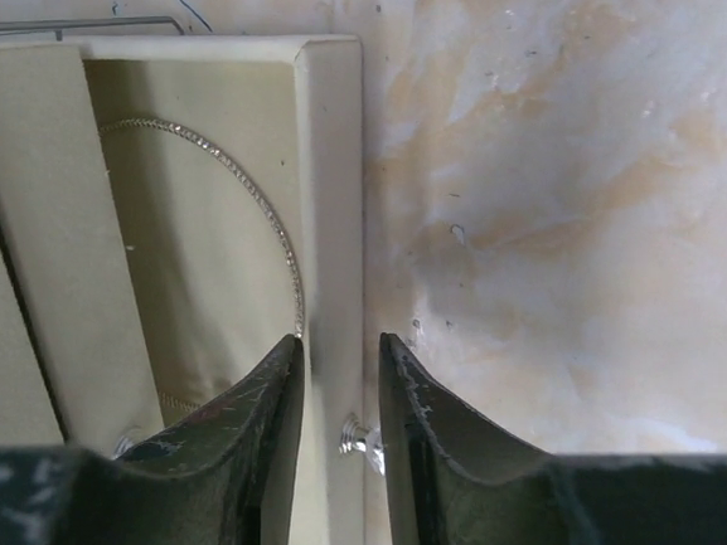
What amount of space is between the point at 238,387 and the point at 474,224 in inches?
2.87

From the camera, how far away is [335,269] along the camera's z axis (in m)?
0.14

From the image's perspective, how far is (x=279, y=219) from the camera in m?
0.16

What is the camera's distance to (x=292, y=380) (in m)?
0.12

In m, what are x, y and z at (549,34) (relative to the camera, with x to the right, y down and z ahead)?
(0.040, -0.051, 0.116)

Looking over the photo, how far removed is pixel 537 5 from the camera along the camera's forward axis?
0.12 metres

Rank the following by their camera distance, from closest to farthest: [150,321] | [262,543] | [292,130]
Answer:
[262,543] < [292,130] < [150,321]

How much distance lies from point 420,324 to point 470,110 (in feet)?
0.21

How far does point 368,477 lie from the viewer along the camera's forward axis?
0.19 meters

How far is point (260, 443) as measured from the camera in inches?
3.26

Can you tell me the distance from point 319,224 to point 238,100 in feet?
0.16

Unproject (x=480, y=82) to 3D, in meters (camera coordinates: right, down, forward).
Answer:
(0.027, -0.044, 0.126)

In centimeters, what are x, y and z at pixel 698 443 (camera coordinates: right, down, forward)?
(8.3, 4.3, 13.6)

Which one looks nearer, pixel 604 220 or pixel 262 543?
pixel 262 543

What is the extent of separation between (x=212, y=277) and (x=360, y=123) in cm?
7.9

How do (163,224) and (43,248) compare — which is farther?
(163,224)

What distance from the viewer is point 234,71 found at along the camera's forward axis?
0.487 ft

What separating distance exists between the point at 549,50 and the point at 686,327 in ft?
0.23

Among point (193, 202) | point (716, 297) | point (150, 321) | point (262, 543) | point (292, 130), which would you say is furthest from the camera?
point (150, 321)

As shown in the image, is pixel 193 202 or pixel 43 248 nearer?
pixel 43 248

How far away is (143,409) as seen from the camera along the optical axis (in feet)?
0.58

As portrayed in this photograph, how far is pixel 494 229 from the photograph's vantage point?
0.455ft

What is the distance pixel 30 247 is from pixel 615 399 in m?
0.15
